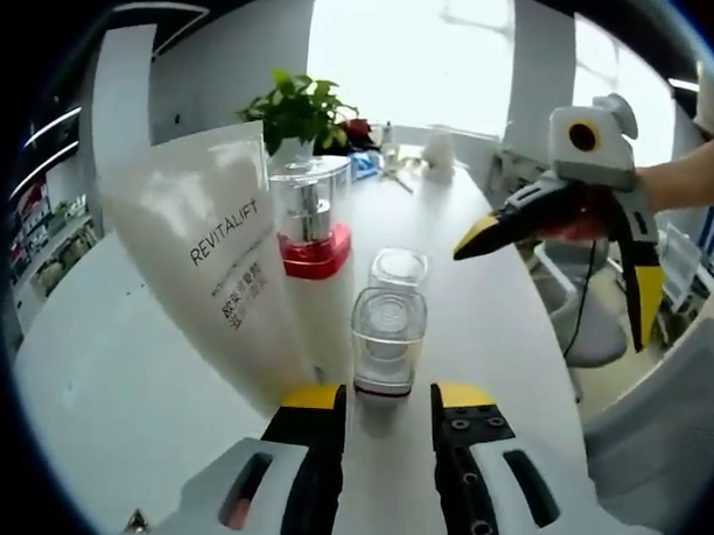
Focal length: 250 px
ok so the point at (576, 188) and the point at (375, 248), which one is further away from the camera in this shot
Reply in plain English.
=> The point at (375, 248) is the more distant one.
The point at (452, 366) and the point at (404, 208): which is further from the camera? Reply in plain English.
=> The point at (404, 208) is farther.
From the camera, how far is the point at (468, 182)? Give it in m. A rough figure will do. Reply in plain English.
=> The depth is 0.72 meters.
